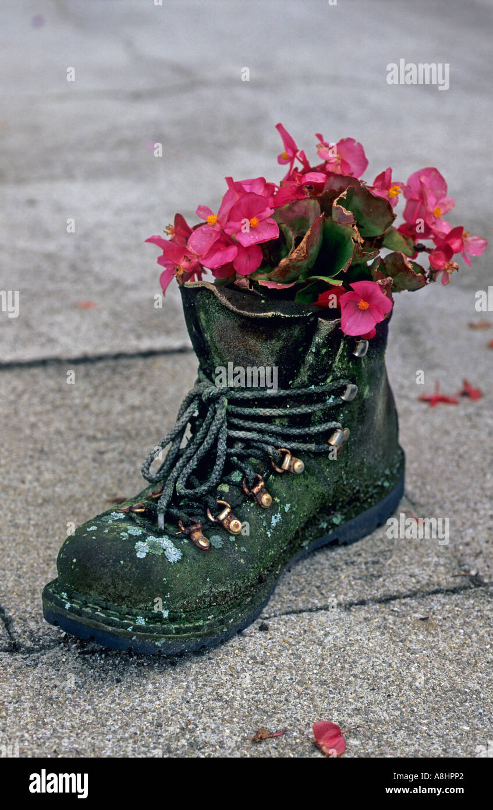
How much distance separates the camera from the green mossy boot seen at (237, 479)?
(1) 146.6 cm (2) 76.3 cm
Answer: 2
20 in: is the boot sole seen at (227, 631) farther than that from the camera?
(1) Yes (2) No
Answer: 1
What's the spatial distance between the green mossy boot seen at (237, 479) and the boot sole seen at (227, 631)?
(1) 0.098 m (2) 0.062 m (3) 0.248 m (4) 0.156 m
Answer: 1
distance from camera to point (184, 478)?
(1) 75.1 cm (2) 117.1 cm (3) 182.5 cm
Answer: 1
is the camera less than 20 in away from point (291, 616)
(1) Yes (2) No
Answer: 2
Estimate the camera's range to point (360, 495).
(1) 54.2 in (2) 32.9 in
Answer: 2
